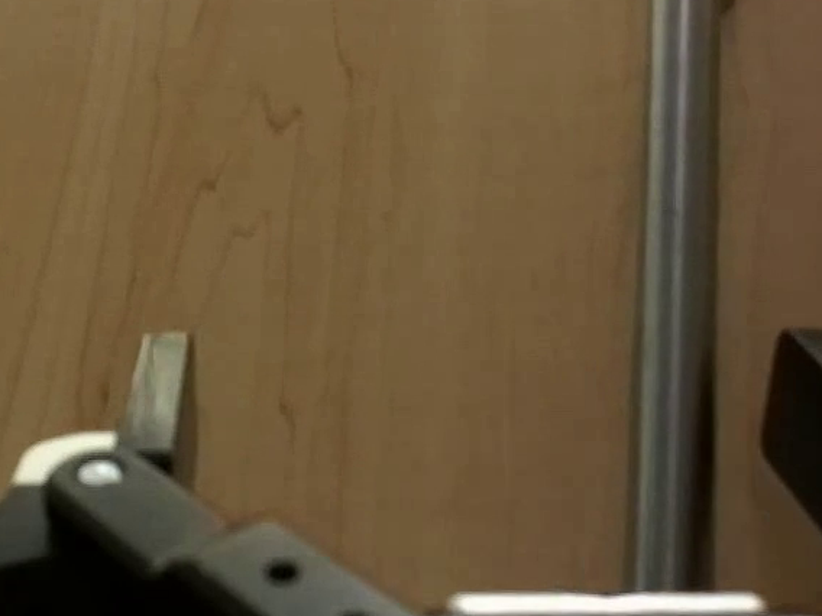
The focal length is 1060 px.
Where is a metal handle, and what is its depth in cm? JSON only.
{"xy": [672, 417], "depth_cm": 15.7}
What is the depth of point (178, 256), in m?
0.249
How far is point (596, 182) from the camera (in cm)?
20.2
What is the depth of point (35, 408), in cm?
25.2
